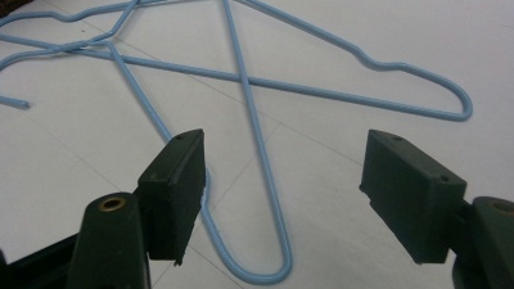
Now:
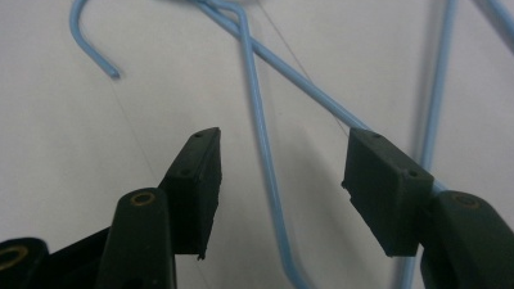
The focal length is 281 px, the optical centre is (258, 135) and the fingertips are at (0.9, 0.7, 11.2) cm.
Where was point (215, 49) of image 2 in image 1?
[98, 69]
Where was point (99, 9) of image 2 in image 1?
[6, 77]
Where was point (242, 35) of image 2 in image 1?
[114, 56]
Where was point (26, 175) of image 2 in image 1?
out of view
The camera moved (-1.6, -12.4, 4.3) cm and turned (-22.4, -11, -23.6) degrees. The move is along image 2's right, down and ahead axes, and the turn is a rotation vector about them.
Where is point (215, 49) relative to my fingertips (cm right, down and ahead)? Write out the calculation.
Same point in image 1: (98, 69)
Lens distortion: small
With the camera's turn undone = (98, 69) rotated by (22.4, 11, 23.6) degrees = (203, -113)
Shift in y = -113 - 49 = -162 px
Pixels from centre = -113 - 135 = -248 px
Depth = (focal length × move down - pixels from centre × move ahead) / shift = (281 × (-12.4) - (-248) × 4.3) / (-162) = (-3484.4 - (-1066.4)) / (-162) = -2418 / (-162) = 14.9 cm
Right of the camera = (x - centre x) × depth / focal length = (215 - 258) × 14.9 / 281 = -2.3 cm
Down from the camera = (y - centre y) × depth / focal length = (49 - 135) × 14.9 / 281 = -4.6 cm
Offset = (right, down, depth) - fingertips = (-2.3, -4.6, 14.9) - (0.9, 0.7, 11.2) = (-3.2, -5.3, 3.7) cm
Would the fingertips close on that exact spot? no
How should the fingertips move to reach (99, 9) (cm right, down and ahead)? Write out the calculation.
Same point in image 1: (6, 77)
Lens distortion: small
With the camera's turn undone = (6, 77) rotated by (22.4, 11, 23.6) degrees = (112, -136)
Shift in y = -136 - 9 = -145 px
Pixels from centre = -136 - 135 = -271 px
Depth = (focal length × move down - pixels from centre × move ahead) / shift = (281 × (-12.4) - (-271) × 4.3) / (-145) = (-3484.4 - (-1165.3)) / (-145) = -2319.1 / (-145) = 16.0 cm
Right of the camera = (x - centre x) × depth / focal length = (99 - 258) × 16.0 / 281 = -9.1 cm
Down from the camera = (y - centre y) × depth / focal length = (9 - 135) × 16.0 / 281 = -7.2 cm
Offset = (right, down, depth) - fingertips = (-9.1, -7.2, 16.0) - (0.9, 0.7, 11.2) = (-10.0, -7.9, 4.8) cm
Would the fingertips close on that exact spot? no
